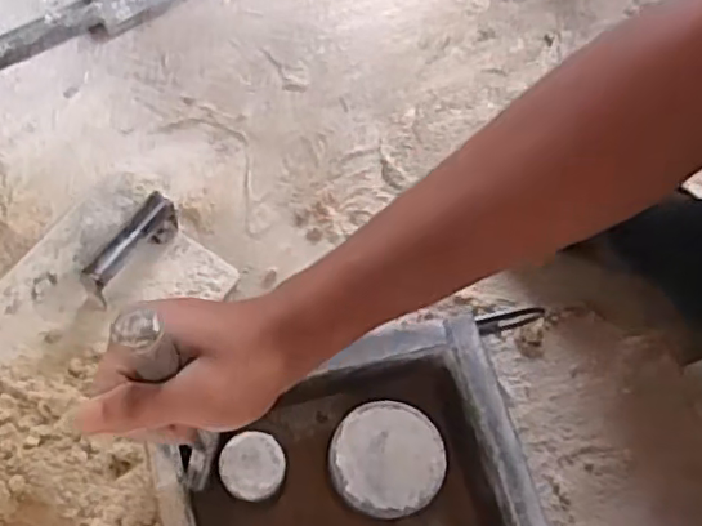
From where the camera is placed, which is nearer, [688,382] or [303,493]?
[303,493]

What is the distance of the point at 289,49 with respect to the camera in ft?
2.509

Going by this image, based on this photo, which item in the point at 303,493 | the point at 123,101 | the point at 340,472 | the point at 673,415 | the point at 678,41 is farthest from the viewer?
the point at 123,101

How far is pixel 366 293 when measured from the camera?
37.4 centimetres

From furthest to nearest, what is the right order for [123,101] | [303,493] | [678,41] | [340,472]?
1. [123,101]
2. [303,493]
3. [340,472]
4. [678,41]

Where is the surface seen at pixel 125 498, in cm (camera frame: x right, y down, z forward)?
(-16.9, 17.7, 54.7)

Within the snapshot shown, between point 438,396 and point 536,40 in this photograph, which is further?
point 536,40

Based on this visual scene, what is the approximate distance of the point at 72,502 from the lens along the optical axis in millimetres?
545

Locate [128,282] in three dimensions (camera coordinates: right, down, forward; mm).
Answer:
(-202, 18, 664)

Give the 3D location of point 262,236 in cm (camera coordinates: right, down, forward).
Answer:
(-8.3, -2.4, 69.0)

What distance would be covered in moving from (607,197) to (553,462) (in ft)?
1.059

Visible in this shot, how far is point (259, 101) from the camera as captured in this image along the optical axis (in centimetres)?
74.5

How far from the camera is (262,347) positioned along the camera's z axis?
354 mm

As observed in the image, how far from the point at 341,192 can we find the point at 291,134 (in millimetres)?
79

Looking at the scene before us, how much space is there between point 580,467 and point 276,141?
1.290 feet

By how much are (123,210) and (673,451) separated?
50.9 cm

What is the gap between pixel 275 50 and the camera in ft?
2.510

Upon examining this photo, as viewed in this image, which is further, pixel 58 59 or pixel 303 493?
pixel 58 59

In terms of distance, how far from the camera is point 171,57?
75.9cm

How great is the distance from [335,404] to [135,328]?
0.324 meters

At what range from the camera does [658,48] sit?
0.343 metres

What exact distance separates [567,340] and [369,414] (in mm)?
233

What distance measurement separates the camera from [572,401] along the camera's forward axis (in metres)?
0.657
